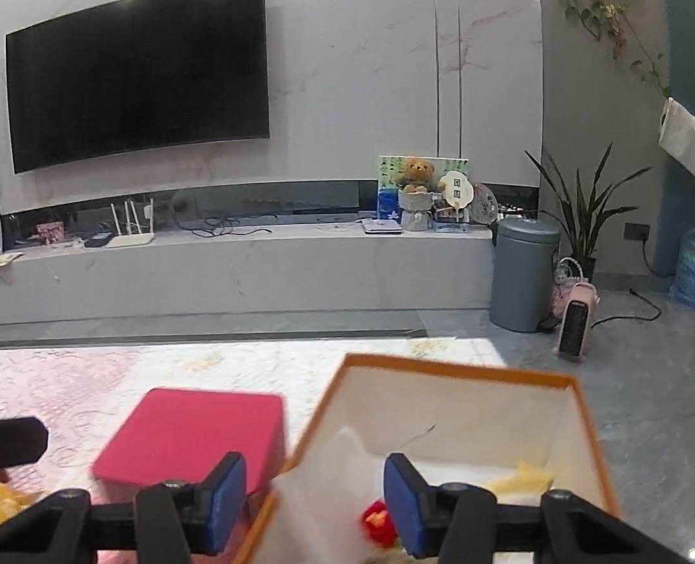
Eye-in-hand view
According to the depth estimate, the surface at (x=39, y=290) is 1.8 m from the camera.
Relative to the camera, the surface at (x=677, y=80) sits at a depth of 1.8 m.
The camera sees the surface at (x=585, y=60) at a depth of 1.8 m.
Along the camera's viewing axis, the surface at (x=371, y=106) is 1.9 m out.
